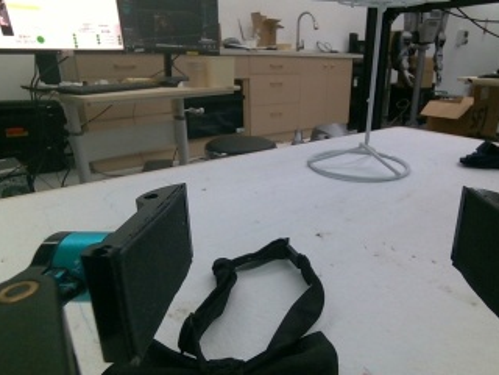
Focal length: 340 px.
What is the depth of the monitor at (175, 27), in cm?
174.2
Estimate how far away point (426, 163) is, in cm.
48.9
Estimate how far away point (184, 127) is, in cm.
199.3
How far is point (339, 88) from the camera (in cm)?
345.7
